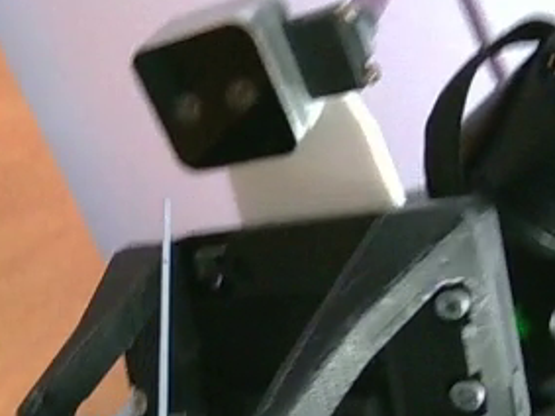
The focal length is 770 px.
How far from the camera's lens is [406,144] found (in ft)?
2.346

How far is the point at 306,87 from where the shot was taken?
8.27 inches

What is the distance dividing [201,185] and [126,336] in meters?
0.546

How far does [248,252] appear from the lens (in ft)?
0.718

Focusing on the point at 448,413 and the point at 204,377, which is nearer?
the point at 448,413

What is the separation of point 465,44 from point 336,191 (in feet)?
1.700

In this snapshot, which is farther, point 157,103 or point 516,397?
point 157,103

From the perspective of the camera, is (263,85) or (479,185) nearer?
(263,85)

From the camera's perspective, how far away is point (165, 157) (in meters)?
0.741

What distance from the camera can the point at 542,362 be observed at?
293mm

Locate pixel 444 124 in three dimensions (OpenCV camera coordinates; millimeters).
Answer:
(57, -29, 281)

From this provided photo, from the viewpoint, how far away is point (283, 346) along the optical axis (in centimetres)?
21.9

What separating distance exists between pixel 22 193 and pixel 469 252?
1.688ft

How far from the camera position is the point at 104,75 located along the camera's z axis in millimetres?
738

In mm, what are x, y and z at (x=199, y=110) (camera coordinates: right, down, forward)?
(-22, -27, 216)

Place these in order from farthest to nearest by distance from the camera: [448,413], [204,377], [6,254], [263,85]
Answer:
1. [6,254]
2. [204,377]
3. [263,85]
4. [448,413]

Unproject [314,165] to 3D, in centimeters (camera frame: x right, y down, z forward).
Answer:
(1.0, -1.2, 22.2)

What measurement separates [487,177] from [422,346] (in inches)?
3.97

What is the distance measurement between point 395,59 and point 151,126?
0.768ft

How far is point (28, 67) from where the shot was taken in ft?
2.444

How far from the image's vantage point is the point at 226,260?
0.224 m

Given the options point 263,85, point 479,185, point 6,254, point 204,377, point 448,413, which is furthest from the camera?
point 6,254

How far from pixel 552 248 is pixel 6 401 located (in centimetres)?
35.6
